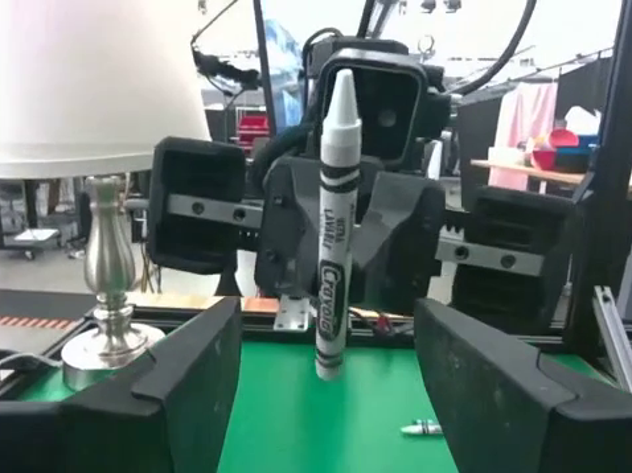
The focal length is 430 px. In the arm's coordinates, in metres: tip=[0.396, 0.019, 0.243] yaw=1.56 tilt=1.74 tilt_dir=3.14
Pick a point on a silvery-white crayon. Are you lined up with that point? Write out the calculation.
Silvery-white crayon: at (332, 225)
Going straight down, the gripper lands at: (330, 316)
Offset right in the picture ≈ 0.001 m
Offset up in the picture ≈ 0.007 m
Picture right, in the arm's axes = (cos(yaw), sin(yaw)) = (cos(1.56), sin(1.56)) = (0.011, 1.000)
Picture up, in the arm's axes = (-sin(yaw), cos(yaw)) = (-1.000, 0.011)
Move = offset right × picture right + offset up × picture up = 0.001 × (0.011, 1.000) + 0.007 × (-1.000, 0.011) = (-0.007, 0.001) m
Goal = tip + move = (0.396, 0.019) + (-0.007, 0.001) = (0.389, 0.020) m
Distance to move = √((-0.007)² + 0.001²) = 0.007 m
Lined up (within 0.02 m)? 0.007 < 0.02, so yes
